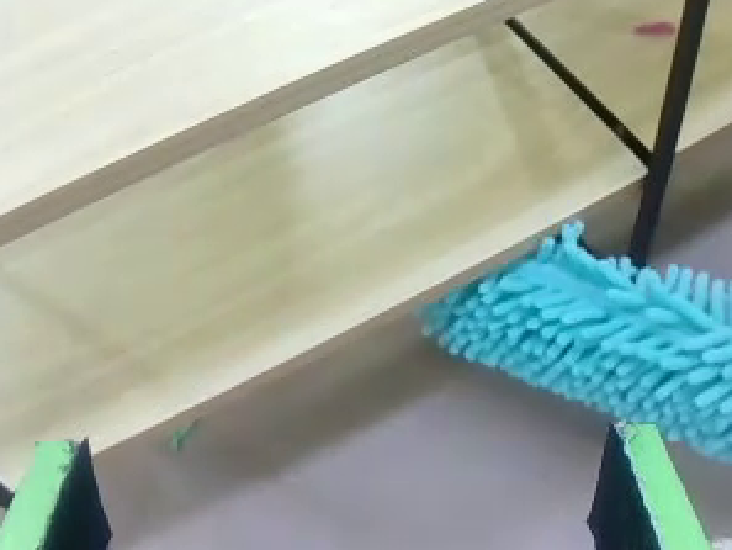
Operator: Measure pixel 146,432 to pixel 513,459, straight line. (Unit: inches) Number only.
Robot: 10.0
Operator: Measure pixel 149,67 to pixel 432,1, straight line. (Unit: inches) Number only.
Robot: 4.4
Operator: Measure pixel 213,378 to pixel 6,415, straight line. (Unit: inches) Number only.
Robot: 4.6
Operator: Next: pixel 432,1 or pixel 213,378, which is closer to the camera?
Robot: pixel 432,1
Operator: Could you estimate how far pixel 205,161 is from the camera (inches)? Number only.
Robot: 21.1
